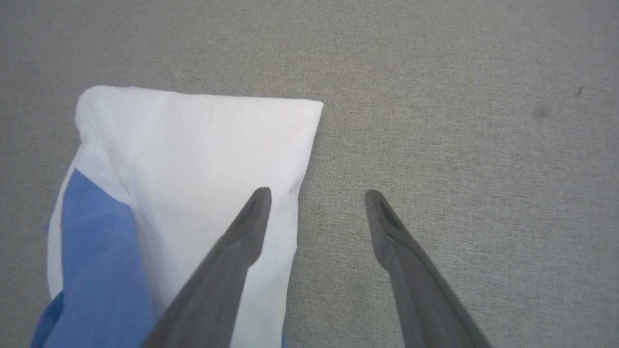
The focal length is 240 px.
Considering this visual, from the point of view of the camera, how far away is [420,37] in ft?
0.69

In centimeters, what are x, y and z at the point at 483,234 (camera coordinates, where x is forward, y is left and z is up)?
(15.5, -11.4, -4.0)

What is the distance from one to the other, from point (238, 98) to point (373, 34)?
13.4cm

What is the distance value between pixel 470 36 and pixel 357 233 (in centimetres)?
20.2

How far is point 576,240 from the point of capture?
0.492 feet

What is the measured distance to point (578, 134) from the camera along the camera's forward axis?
171mm

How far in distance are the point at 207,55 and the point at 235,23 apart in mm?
46

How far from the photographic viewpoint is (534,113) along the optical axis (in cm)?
17.8

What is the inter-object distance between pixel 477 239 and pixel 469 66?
141 mm

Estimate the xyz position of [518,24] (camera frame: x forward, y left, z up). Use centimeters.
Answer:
(21.0, -19.3, 13.9)

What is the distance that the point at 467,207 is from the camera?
0.525ft

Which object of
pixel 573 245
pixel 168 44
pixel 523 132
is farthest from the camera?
pixel 168 44

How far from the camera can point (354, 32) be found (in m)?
0.21

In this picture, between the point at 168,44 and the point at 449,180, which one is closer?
the point at 449,180

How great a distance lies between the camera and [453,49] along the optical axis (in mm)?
202

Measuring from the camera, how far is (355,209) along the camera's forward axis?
0.17 meters

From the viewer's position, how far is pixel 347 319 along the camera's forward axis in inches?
5.81

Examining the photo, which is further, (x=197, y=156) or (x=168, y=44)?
(x=168, y=44)

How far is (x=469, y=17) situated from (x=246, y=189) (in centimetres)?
25.5

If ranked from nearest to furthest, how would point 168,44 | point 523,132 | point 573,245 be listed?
point 573,245, point 523,132, point 168,44

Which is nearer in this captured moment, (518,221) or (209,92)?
(518,221)

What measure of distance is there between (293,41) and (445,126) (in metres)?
0.15

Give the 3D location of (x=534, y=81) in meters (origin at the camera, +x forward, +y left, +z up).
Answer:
(0.187, -0.183, 0.075)
